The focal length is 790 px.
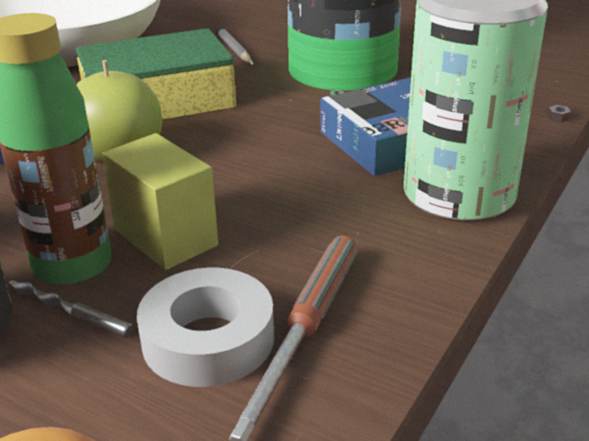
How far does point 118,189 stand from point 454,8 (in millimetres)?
197

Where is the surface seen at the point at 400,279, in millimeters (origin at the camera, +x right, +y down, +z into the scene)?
(55, 30, 404)

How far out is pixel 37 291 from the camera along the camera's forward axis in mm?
391

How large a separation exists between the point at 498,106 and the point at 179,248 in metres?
0.18

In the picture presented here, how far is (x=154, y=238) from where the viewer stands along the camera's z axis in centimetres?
40.9

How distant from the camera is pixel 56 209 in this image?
0.38 metres

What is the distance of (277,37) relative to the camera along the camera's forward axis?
0.70 meters

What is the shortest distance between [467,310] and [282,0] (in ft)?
1.63

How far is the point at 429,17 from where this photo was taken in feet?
1.30

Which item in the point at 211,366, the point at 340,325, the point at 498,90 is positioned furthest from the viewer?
the point at 498,90

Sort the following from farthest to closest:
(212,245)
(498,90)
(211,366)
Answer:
(212,245)
(498,90)
(211,366)

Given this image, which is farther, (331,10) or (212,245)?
(331,10)

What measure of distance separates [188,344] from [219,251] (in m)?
0.10

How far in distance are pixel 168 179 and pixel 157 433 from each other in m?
0.13

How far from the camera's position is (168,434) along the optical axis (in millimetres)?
321

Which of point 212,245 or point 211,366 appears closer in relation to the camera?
point 211,366

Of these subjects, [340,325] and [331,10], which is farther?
[331,10]

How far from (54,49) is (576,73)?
16.94 inches

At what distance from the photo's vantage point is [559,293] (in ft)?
4.68

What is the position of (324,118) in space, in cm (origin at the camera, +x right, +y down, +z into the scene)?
(2.0, -6.9, 53.4)

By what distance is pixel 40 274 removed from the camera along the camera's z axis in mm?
406

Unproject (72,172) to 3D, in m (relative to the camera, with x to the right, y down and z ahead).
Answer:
(-0.106, -0.023, 0.376)

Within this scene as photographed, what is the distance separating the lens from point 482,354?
1296mm
